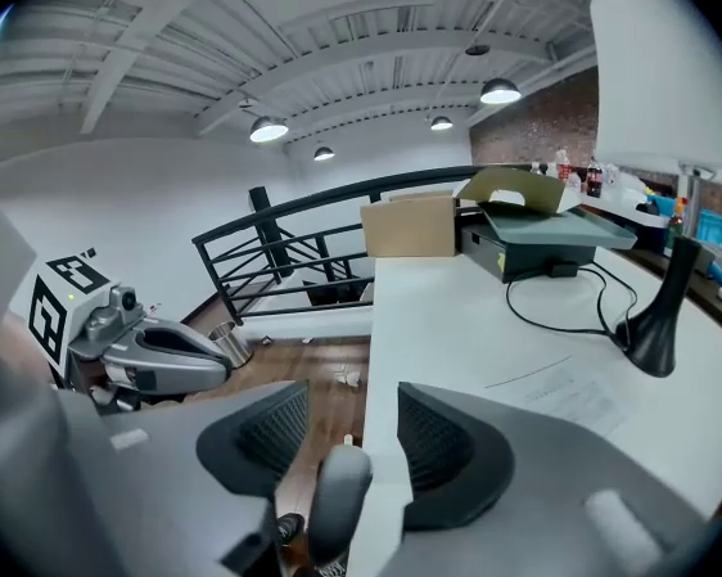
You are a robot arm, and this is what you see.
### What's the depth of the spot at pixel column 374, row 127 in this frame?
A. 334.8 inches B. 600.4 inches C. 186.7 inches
C

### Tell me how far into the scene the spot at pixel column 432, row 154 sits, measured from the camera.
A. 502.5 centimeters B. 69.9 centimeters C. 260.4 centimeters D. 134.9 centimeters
A

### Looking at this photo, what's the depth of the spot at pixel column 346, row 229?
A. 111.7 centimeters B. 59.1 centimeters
A

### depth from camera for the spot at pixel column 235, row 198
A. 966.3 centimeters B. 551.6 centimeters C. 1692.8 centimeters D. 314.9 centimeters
D

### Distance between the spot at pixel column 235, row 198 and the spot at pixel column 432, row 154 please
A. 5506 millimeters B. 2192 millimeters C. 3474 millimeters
A

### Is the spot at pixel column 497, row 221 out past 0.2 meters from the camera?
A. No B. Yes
B

